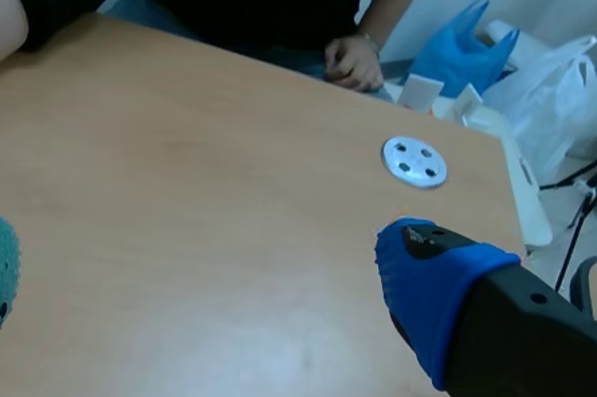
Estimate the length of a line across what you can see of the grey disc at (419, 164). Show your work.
Real size ~ 7.2 cm
Endpoints: (383, 146), (445, 177)
Size in pixels = sqrt((445 - 383)**2 + (177 - 146)**2) = 69 px
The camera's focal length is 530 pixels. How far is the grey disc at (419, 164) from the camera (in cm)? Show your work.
Depth = focal length * real size / size in pixels = 530 * 7.2 / 69 = 55.3 cm
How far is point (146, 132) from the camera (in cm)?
49.7
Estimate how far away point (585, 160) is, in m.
1.861
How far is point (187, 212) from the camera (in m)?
0.448
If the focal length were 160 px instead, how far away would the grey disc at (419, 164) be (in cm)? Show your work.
Depth = focal length * real size / size in pixels = 160 * 7.2 / 69 = 16.7 cm
